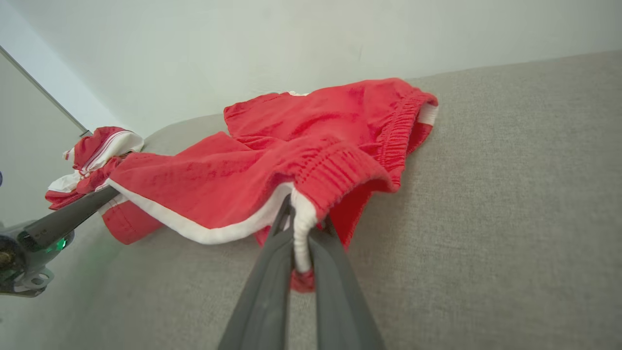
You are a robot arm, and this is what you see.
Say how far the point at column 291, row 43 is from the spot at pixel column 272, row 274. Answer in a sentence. The point at column 291, row 43 and the spot at pixel column 272, row 274 sit about 56.2 cm from each other.
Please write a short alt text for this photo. Robot grippers handling a red and white garment on a grey surface.
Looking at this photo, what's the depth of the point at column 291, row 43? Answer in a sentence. From the viewpoint of this photo, the point at column 291, row 43 is 51.0 cm away.
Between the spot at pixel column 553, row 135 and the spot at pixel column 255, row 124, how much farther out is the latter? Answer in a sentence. The distance from the camera to the spot at pixel column 255, row 124 minus the distance to the spot at pixel column 553, row 135 comes out to 15.6 cm.
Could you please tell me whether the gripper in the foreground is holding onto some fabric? Yes, the gripper in the foreground is pinching part of the fabric.
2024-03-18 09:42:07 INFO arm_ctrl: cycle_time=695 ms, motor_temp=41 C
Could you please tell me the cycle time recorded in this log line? 695 ms
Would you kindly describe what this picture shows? A red garment with white trim lies crumpled on a grey surface, with dark gripper fingers holding it in the foreground and another dark gripper reaching in from the left.
